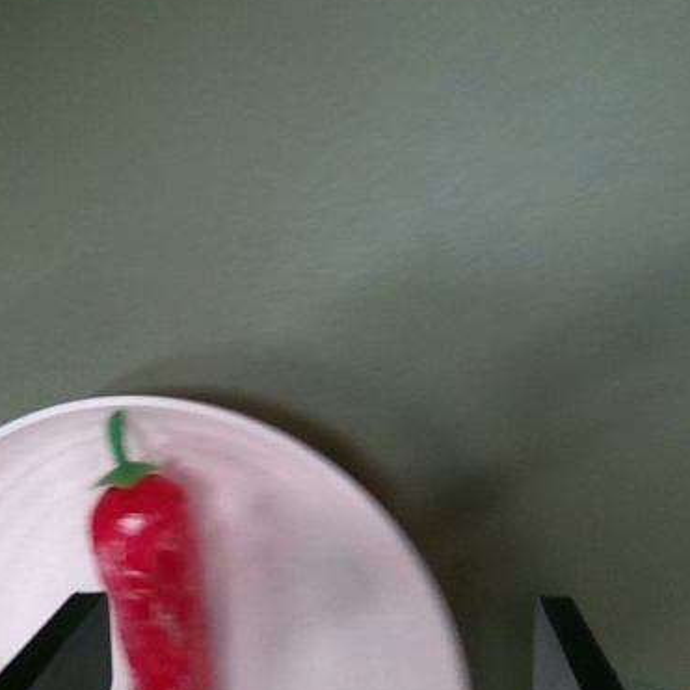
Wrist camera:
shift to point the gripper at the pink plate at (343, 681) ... right 0.001 m; down 0.057 m
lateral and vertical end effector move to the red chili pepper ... left 0.059 m; up 0.001 m
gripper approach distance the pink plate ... 0.067 m
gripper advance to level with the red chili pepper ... 0.052 m
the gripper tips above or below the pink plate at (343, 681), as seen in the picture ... above
